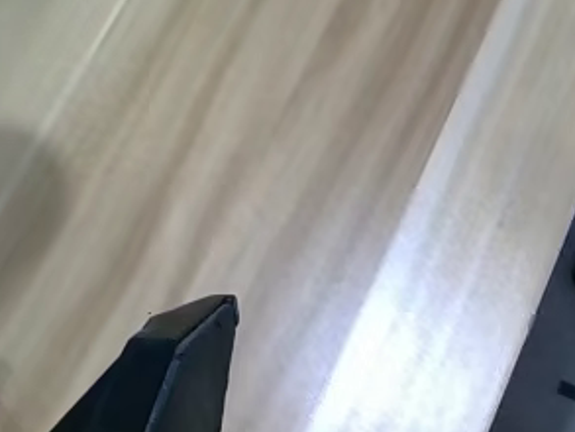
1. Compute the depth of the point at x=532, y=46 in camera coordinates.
11 inches
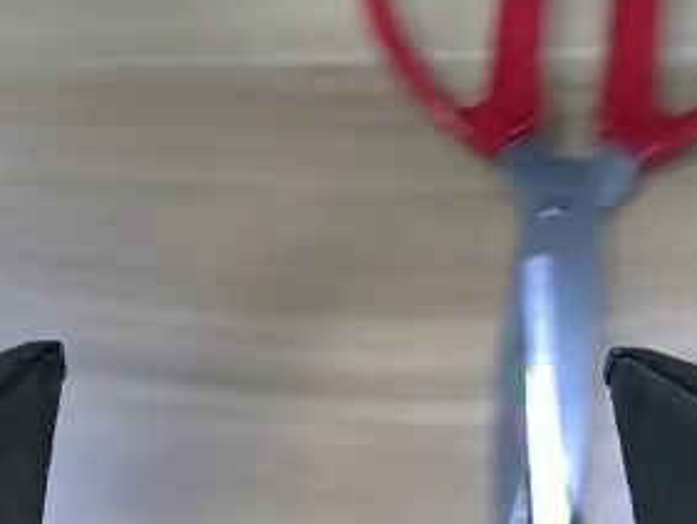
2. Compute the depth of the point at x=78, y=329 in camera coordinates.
8 inches
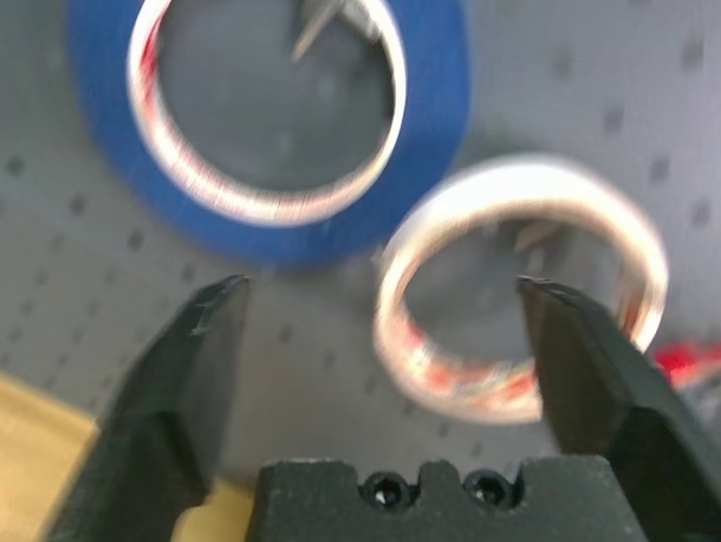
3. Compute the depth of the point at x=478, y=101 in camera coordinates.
5 inches
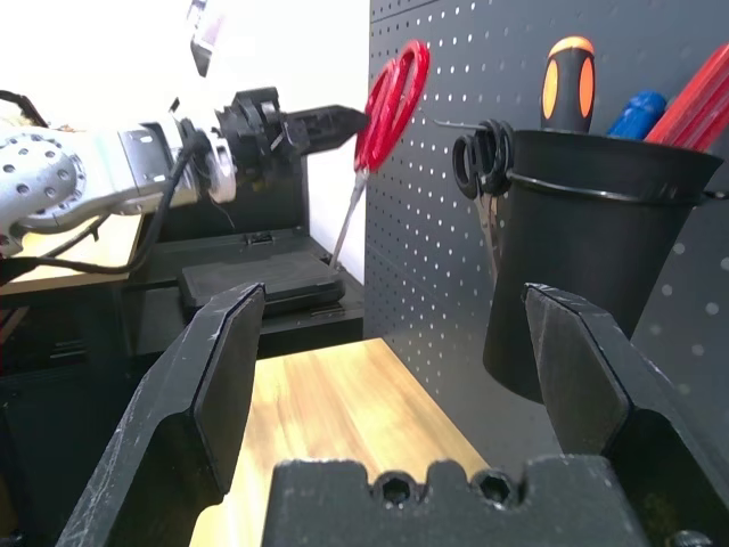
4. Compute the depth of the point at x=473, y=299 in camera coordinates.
16 inches
